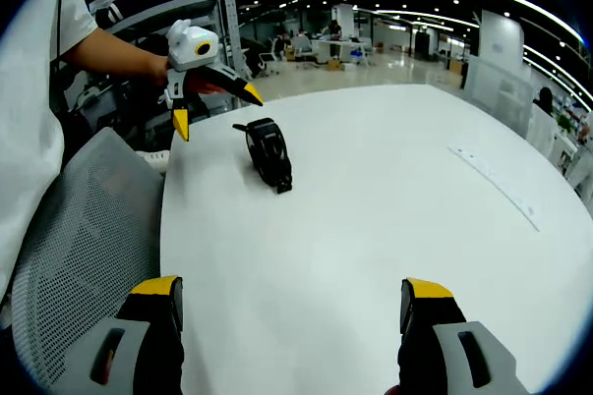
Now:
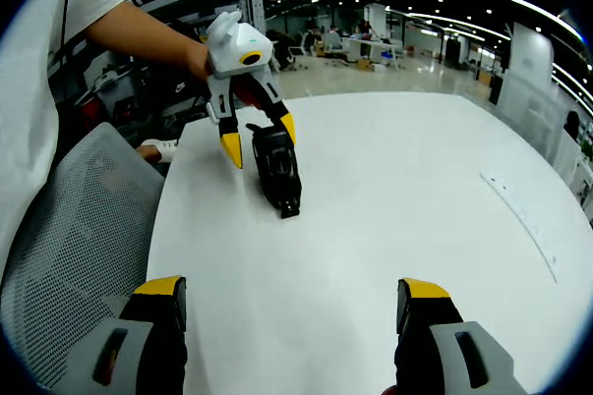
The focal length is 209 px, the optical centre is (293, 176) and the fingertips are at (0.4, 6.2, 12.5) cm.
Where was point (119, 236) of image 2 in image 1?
[125, 233]
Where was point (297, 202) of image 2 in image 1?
[289, 179]
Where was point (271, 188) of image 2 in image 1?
[266, 169]
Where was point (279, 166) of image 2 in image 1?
[273, 148]
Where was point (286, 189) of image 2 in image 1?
[279, 169]
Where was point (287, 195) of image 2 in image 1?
[280, 174]
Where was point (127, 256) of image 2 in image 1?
[134, 253]
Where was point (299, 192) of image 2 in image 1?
[290, 171]
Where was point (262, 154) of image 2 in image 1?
[256, 141]
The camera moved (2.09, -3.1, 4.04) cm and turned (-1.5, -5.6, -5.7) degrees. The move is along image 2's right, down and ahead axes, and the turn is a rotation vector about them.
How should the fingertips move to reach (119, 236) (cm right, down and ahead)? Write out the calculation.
In image 1: (125, 233)
Lens distortion: too large to triangulate
Depth: about 20.3 cm
Right of the camera: about -23.7 cm
Down from the camera: about 8.2 cm
Offset = (right, down, depth) - fingertips = (-23.7, 8.2, 20.3) - (0.4, 6.2, 12.5) = (-24.1, 2.0, 7.8) cm
Would closing now pinch that exact spot? no
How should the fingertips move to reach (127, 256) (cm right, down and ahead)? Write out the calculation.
In image 1: (134, 253)
Lens distortion: too large to triangulate
Depth: about 20.2 cm
Right of the camera: about -22.6 cm
Down from the camera: about 11.0 cm
Offset = (right, down, depth) - fingertips = (-22.6, 11.0, 20.2) - (0.4, 6.2, 12.5) = (-23.0, 4.8, 7.7) cm
Would closing now pinch that exact spot? no
